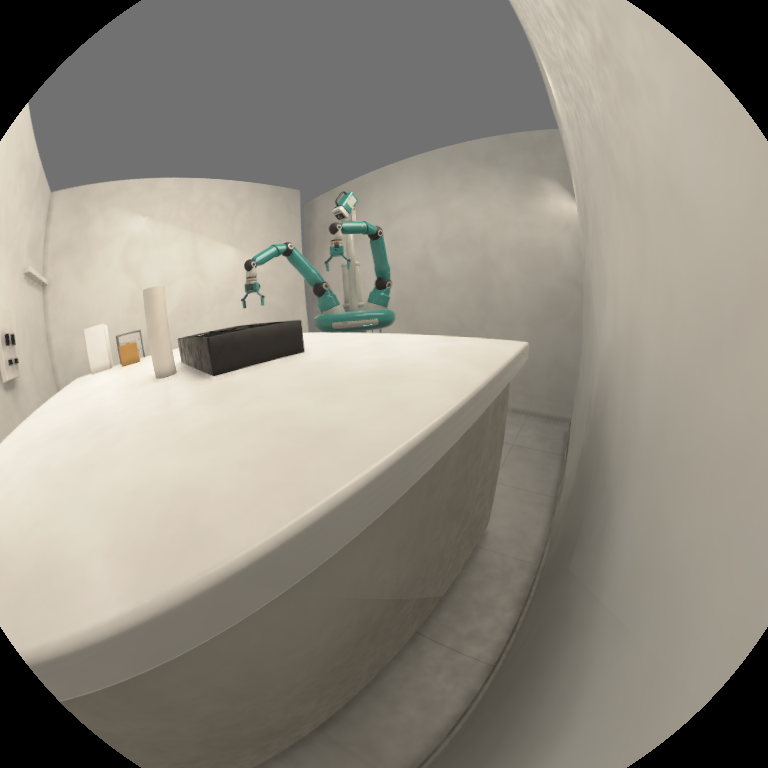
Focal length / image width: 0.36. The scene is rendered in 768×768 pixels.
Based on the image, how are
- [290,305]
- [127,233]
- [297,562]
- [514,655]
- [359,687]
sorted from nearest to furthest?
[297,562]
[514,655]
[359,687]
[127,233]
[290,305]

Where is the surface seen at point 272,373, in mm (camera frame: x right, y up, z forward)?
(-247, 23, 572)

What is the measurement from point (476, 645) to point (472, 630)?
0.195 ft

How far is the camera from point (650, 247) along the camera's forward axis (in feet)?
0.54

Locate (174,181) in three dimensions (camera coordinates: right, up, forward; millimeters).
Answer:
(-2010, 1942, 1552)

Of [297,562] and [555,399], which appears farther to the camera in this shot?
[555,399]

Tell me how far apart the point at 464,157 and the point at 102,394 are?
2771mm

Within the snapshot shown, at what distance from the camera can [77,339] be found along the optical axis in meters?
1.21

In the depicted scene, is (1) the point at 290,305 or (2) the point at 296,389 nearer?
(2) the point at 296,389

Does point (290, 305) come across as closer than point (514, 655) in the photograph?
No

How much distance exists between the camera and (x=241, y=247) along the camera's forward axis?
7.694 ft

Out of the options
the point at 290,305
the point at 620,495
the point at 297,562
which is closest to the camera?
the point at 297,562

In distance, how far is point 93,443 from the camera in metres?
0.24

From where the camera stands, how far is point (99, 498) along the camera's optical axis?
0.14 metres

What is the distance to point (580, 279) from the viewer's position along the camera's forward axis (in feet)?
4.99

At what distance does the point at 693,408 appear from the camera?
0.09 meters

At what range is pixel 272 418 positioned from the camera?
33.1 centimetres

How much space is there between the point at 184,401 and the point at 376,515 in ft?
1.38

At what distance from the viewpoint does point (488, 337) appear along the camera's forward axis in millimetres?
2121

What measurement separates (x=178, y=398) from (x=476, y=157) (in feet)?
8.40

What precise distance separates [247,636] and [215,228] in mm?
3041

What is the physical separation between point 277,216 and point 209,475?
3283mm

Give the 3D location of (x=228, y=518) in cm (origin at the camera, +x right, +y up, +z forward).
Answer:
(-11.1, -9.6, 15.7)
